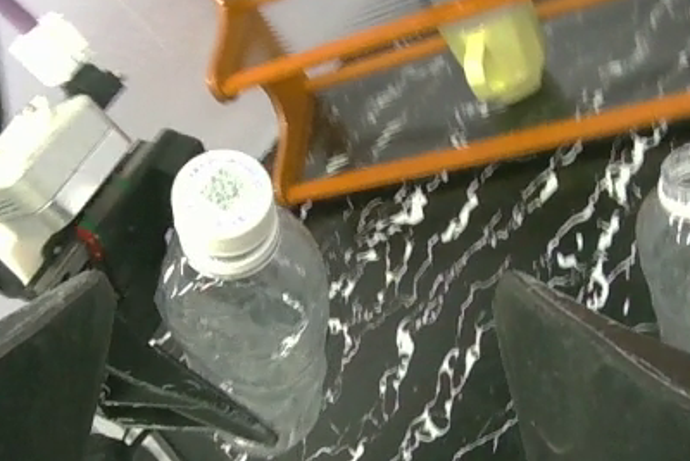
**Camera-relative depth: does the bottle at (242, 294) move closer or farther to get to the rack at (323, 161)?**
farther

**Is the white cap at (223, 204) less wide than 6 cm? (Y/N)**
Y

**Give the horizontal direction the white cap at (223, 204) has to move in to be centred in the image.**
right

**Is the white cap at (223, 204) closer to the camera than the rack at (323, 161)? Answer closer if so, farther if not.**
closer

